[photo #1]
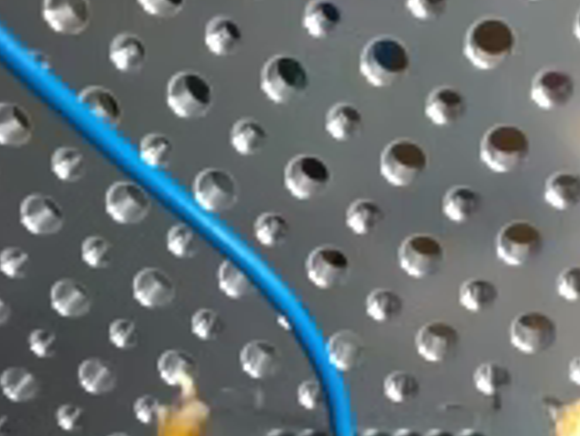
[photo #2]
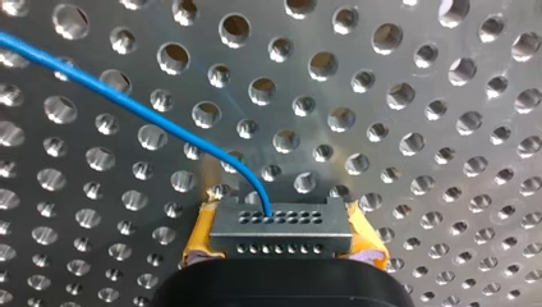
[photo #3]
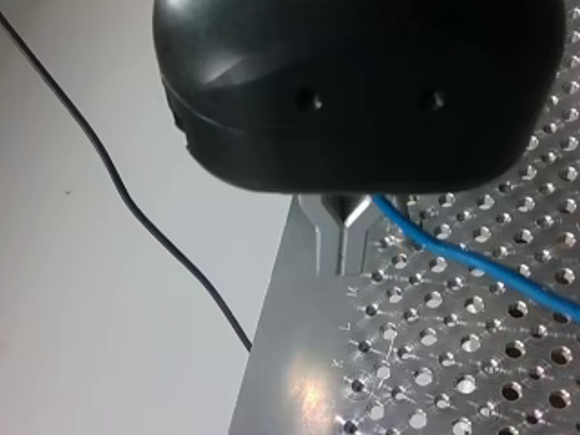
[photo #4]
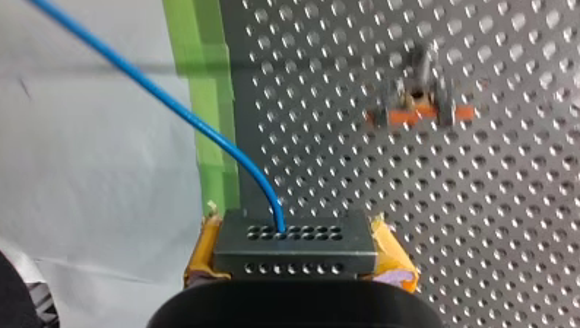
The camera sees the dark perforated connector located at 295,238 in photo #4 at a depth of 4.5 in.
